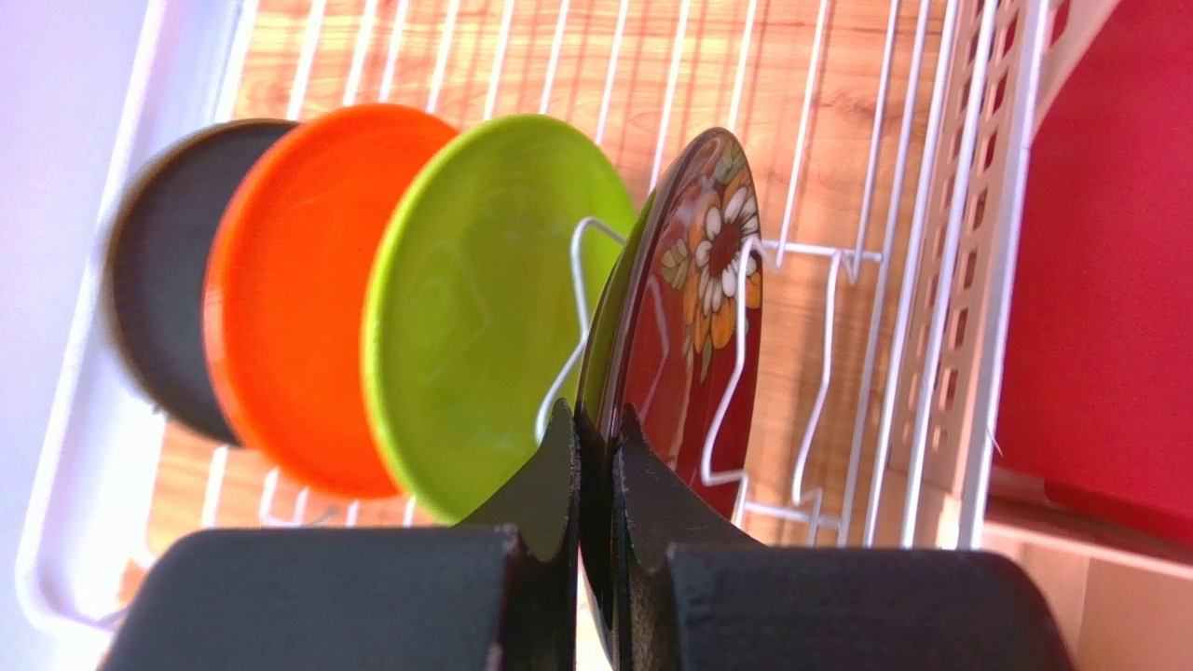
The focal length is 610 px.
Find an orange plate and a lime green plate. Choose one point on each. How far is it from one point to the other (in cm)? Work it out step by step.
Orange plate: pixel (321, 189), depth ≈ 19.8 cm
Lime green plate: pixel (470, 304), depth ≈ 19.3 cm
Gap across the image ≈ 6.3 cm
Depth gap = 19.8 - 19.3 = 0.5 cm
Straight-line distance = √(gap across the image² + depth gap²) = √(6.3² + 0.5²) = 6.3 cm
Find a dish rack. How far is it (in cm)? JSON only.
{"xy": [876, 99], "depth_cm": 27.6}
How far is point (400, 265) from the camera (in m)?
0.166
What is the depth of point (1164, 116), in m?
0.160
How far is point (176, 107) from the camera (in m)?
0.399
